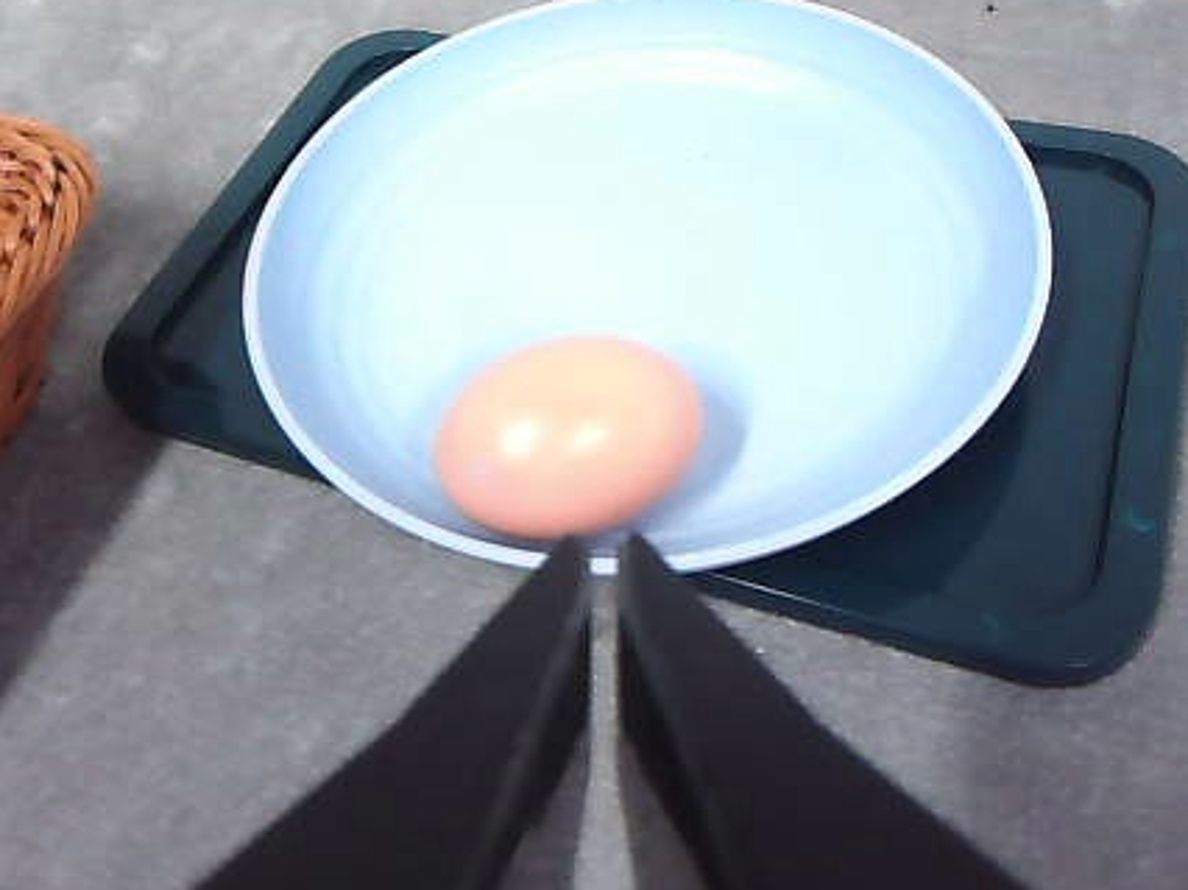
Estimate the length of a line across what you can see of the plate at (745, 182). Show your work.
Physical span ≈ 19.4 cm
Edges: (246, 278), (1049, 278)
Span in the image = 1049 - 246 = 803 px
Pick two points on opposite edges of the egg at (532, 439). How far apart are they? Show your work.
Physical span ≈ 5.7 cm
Edges: (437, 448), (701, 424)
Span in the image = √((701 - 437)² + (448 - 424)²) = 265 px
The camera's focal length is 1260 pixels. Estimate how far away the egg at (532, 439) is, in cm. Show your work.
Distance from the camera = focal length × physical span / span in the image = 1260 × 5.7 / 265 = 27.1 cm
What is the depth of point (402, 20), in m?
0.443
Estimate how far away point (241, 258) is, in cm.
36.6
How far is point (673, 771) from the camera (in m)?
0.082
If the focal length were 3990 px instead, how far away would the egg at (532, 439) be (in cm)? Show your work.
Distance from the camera = focal length × physical span / span in the image = 3990 × 5.7 / 265 = 85.8 cm
